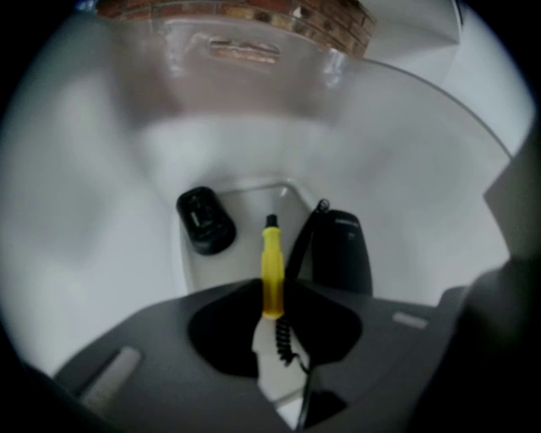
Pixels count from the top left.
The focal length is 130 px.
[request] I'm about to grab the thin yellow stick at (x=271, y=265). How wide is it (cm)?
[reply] 2.0 centimeters
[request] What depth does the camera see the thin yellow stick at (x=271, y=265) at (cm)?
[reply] 10.9 centimeters
